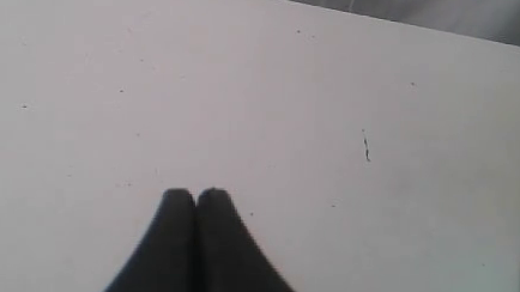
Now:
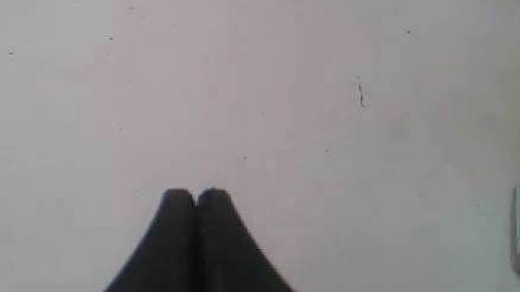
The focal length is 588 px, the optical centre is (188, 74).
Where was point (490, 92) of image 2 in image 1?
[496, 148]
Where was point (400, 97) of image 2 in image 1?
[407, 153]
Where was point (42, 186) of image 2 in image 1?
[53, 247]
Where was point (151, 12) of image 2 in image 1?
[161, 65]
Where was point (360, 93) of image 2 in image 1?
[366, 149]
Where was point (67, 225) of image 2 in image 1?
[78, 289]
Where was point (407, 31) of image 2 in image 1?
[413, 84]
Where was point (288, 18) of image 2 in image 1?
[294, 71]
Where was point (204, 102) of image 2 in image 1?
[212, 159]
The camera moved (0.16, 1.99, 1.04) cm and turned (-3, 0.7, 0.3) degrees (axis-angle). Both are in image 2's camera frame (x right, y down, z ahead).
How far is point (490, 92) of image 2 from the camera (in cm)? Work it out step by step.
Match in image 1: (496, 148)
Lens distortion: small
Corrected for the turn = (496, 148) rotated by (3, -0.7, -0.3) degrees = (486, 115)
Shift in y = 115 − 92 = 23 px
Pixels from centre = 115 − 74 = 41 px
Depth = (focal length × move down − pixels from centre × move ahead) ÷ shift = (588 × 1.99 − 41 × 1.04) ÷ 23 = (1170.12 − 42.64) ÷ 23 = 1127.48 ÷ 23 = 49.0 cm
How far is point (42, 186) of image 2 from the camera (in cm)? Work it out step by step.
Match in image 1: (53, 247)
Lens distortion: small
Corrected for the turn = (53, 247) rotated by (3, -0.7, -0.3) degrees = (48, 215)
Shift in y = 215 − 186 = 29 px
Pixels from centre = 215 − 74 = 141 px
Depth = (focal length × move down − pixels from centre × move ahead) ÷ shift = (588 × 1.99 − 141 × 1.04) ÷ 29 = (1170.12 − 146.64) ÷ 29 = 1023.48 ÷ 29 = 35.3 cm
